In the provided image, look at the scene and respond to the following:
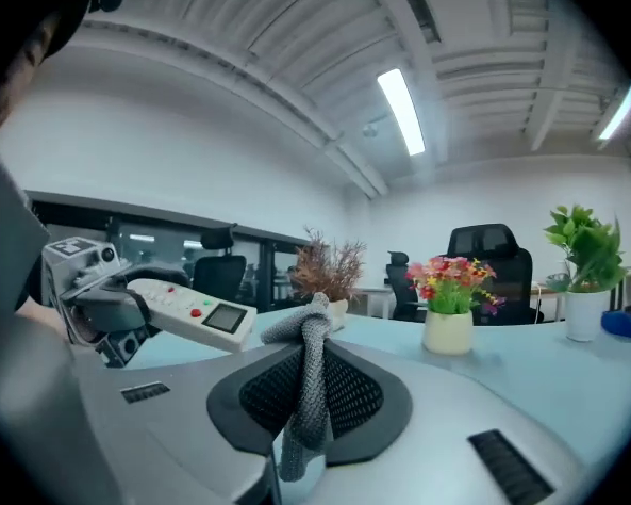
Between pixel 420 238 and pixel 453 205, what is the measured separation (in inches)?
32.71

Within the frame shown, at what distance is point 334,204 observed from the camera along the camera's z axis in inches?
120.26

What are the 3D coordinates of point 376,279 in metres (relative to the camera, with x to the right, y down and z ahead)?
(1.165, 0.517, 2.957)

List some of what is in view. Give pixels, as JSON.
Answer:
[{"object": "remote", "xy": [195, 305]}]

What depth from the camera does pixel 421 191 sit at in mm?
2598

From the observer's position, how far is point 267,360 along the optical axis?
7.4cm

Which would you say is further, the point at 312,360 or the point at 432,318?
the point at 432,318

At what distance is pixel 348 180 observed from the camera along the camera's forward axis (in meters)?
3.430

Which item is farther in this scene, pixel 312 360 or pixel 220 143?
pixel 220 143

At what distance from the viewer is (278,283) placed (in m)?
2.282

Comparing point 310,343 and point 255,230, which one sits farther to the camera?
point 255,230

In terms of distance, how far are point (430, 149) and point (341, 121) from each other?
155.1 centimetres

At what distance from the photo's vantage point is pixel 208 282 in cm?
100.5

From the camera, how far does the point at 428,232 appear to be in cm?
249.2

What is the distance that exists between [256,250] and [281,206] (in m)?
0.683

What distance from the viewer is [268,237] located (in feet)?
6.567

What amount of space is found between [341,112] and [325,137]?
53.5 cm

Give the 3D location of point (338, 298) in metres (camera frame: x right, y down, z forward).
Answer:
(0.067, 0.132, 0.444)
